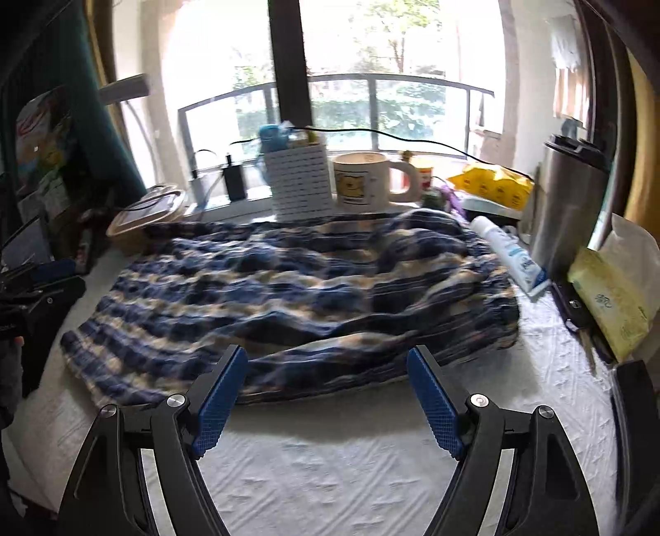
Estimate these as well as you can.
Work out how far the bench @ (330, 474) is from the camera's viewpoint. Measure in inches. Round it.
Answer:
5 in
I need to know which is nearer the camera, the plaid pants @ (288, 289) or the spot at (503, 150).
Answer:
the plaid pants @ (288, 289)
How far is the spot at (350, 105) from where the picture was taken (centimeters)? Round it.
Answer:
152 cm
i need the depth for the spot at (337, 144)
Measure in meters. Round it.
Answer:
1.77 m
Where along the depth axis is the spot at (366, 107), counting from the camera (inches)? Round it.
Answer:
60 in
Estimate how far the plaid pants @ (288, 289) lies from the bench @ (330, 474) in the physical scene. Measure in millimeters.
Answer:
156 mm
